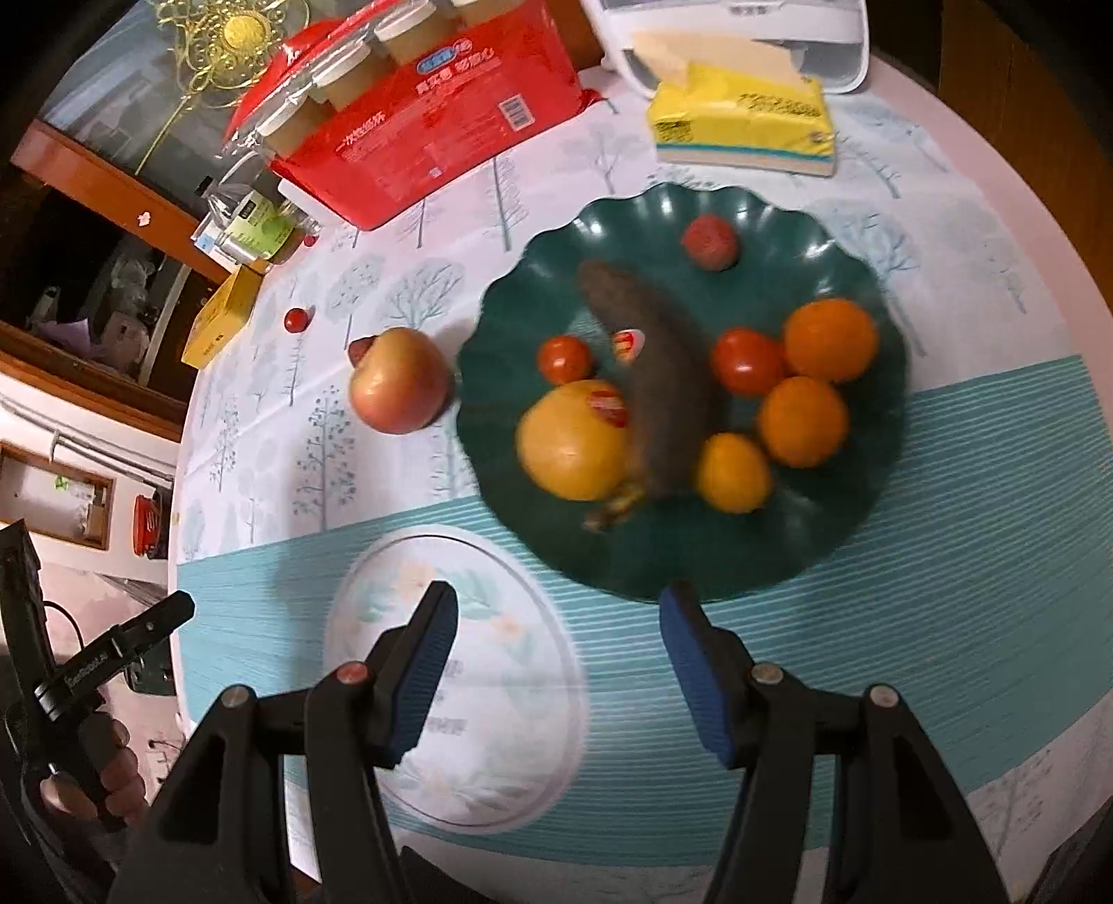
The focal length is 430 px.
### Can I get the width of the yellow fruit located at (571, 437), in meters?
Close to 0.052 meters.

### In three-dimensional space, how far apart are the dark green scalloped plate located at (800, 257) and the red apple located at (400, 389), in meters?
It's about 0.241 meters.

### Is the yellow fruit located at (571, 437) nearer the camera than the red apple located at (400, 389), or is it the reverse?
Closer: the yellow fruit

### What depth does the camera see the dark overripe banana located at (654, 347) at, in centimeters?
17.8 centimeters.

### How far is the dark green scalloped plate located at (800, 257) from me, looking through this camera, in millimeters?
Roughly 187 millimeters.

